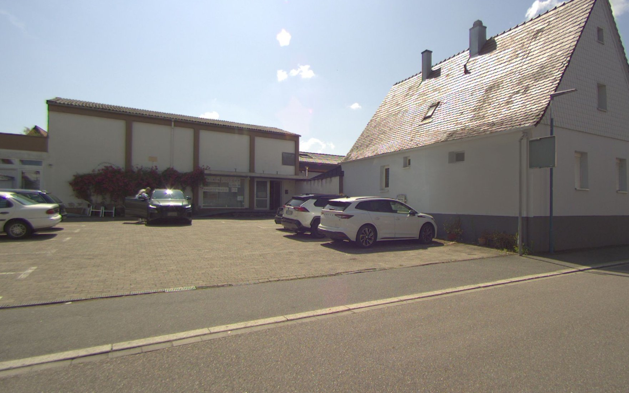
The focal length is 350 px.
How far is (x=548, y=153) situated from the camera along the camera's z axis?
9.57 metres

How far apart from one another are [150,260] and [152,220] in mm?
10121

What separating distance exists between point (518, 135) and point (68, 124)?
2263cm

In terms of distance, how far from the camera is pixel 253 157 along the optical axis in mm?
26252

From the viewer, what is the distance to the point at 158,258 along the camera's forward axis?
8.49 m

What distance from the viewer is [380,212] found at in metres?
11.6

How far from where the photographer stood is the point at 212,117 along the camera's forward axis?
29.8 meters

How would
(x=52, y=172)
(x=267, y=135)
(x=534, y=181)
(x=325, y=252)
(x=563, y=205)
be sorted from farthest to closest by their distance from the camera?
1. (x=267, y=135)
2. (x=52, y=172)
3. (x=563, y=205)
4. (x=534, y=181)
5. (x=325, y=252)

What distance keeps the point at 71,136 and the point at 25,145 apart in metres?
2.11

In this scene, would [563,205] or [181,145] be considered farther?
[181,145]

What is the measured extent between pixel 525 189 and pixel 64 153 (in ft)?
75.2

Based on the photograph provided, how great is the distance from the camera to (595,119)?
41.4ft

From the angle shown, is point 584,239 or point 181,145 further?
point 181,145

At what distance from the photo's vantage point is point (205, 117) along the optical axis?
90.2 ft

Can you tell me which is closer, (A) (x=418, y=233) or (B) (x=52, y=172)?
(A) (x=418, y=233)

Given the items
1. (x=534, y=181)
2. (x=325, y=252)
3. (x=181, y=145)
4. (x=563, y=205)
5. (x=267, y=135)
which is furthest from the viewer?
(x=267, y=135)

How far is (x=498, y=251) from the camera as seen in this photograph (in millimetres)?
10051

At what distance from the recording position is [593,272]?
25.2 feet

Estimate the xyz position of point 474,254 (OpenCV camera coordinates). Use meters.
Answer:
(4.62, 1.60, 9.93)

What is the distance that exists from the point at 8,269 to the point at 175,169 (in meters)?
16.3

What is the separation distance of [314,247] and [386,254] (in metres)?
2.13

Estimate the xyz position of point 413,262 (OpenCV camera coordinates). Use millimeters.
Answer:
(2428, 1555, 8465)

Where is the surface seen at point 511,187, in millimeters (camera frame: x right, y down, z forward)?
(6427, -272, 11214)
